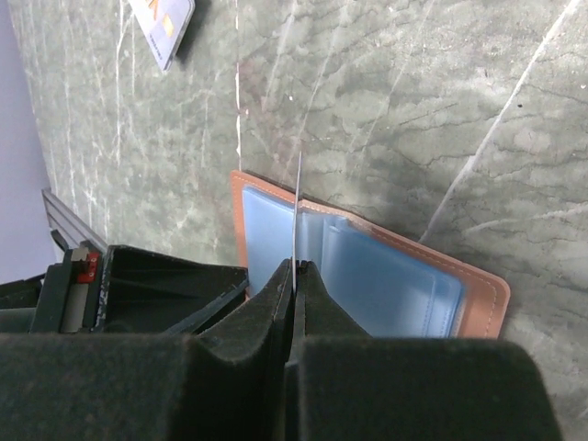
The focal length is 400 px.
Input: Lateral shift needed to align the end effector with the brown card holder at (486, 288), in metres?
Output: Right by 0.067 meters.
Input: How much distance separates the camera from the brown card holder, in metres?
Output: 0.142 meters.
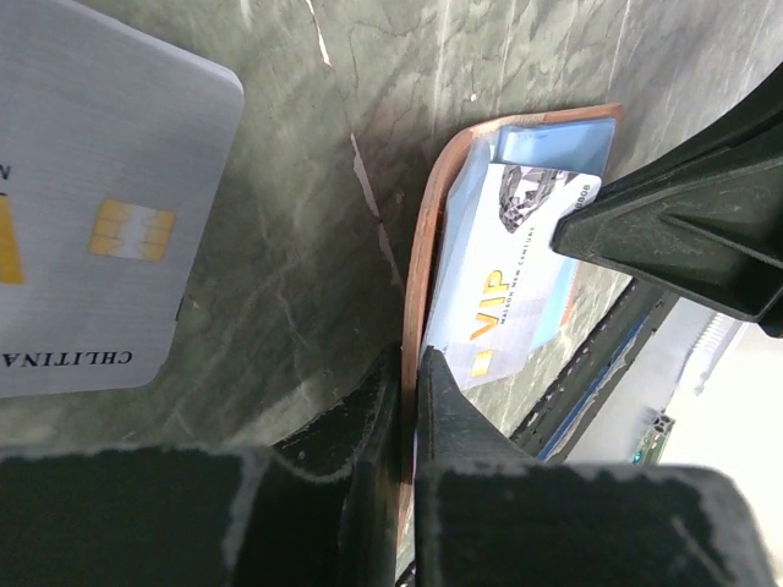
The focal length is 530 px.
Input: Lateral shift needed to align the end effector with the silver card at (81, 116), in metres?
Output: Left by 0.040 meters.
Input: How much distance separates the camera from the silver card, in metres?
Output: 0.069 meters.
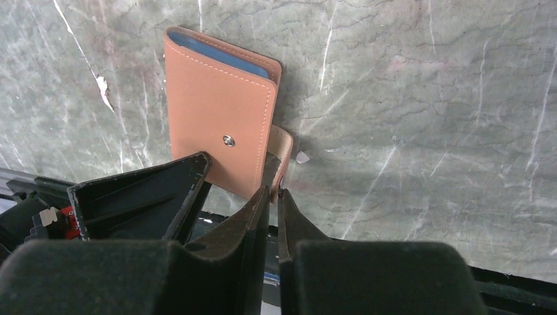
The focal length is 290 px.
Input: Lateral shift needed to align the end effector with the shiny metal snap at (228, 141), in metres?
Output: Left by 0.030 meters.
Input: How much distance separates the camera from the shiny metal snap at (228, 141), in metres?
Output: 0.183 meters.
